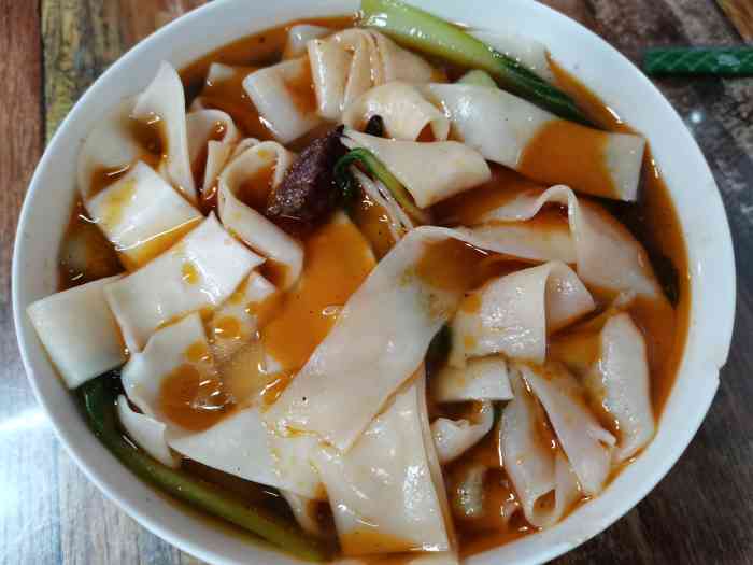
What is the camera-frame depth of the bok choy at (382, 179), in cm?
18.7
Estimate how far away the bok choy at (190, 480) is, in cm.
15.9
